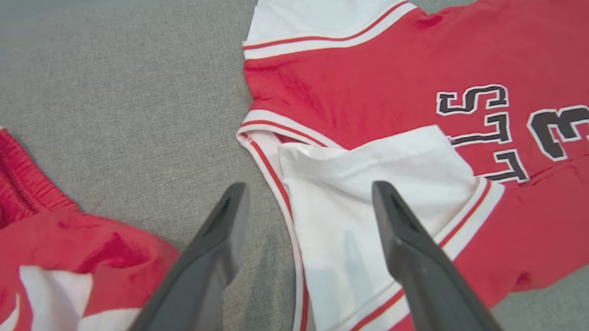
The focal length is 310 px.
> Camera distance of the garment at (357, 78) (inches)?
9.0 in
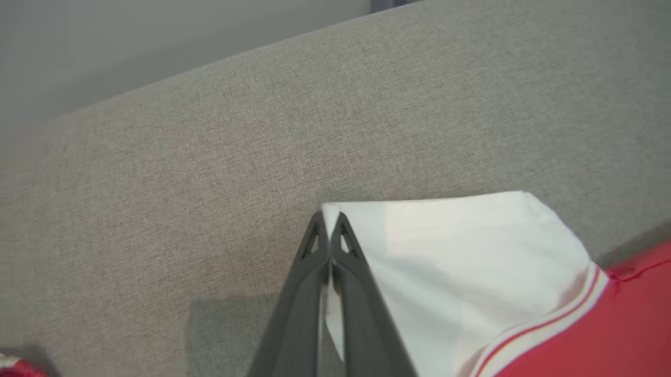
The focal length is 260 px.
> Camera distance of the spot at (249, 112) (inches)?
6.6 in
